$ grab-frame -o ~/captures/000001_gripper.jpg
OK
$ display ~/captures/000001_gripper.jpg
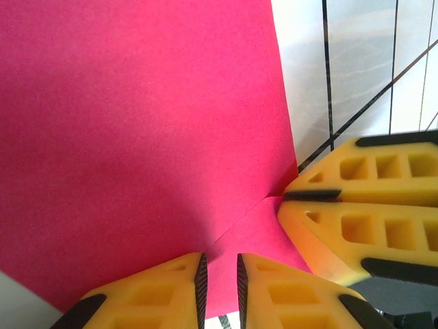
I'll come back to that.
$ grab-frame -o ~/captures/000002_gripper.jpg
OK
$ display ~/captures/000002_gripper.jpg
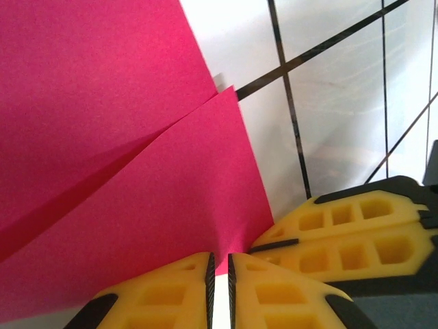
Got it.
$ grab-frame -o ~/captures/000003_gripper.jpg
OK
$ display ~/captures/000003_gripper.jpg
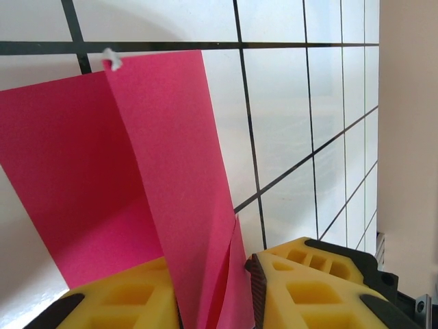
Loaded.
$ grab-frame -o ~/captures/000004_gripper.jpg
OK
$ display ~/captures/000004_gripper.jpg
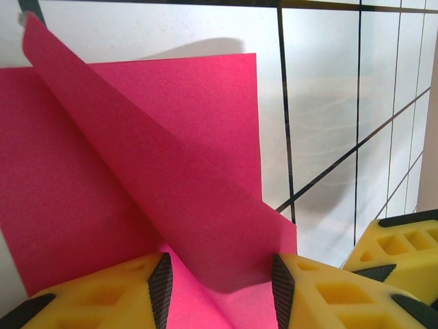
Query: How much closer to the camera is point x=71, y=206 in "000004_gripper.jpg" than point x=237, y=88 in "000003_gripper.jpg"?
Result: 0.096 meters
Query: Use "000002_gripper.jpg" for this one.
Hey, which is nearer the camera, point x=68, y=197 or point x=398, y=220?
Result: point x=68, y=197
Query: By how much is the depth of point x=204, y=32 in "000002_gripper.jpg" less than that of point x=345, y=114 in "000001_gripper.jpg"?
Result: 0.072 meters
